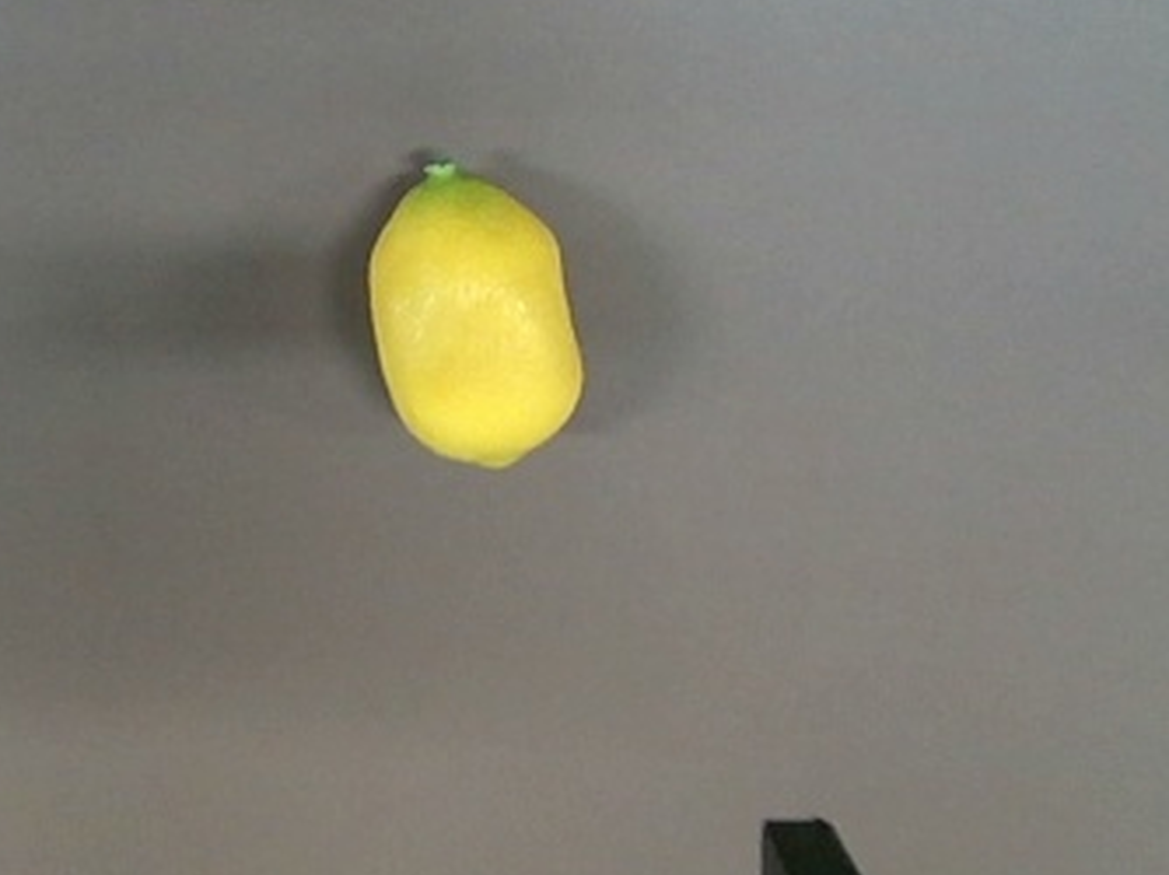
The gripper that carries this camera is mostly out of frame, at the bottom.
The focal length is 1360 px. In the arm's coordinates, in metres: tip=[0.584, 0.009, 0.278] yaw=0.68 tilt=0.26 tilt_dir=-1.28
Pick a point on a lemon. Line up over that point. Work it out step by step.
Lemon: pixel (467, 271)
Where the gripper would land: (492, 271)
Error right in the picture ~ -0.007 m
Error up in the picture ~ -0.001 m
Picture right, in the arm's axes = (cos(yaw), sin(yaw)) = (cos(0.68), sin(0.68)) = (0.778, 0.629)
Picture up, in the arm's axes = (-sin(yaw), cos(yaw)) = (-0.629, 0.778)
Move = error right * picture right + error up * picture up = -0.007 * (0.778, 0.629) + (-0.001) * (-0.629, 0.778) = (-0.005, -0.005) m
Target = tip + move = (0.584, 0.009) + (-0.005, -0.005) = (0.579, 0.004) m
Length of the move = sqrt((-0.005)**2 + (-0.005)**2) = 0.007 m
Lined up before the move (within 0.02 m)? 0.007 < 0.02, so yes
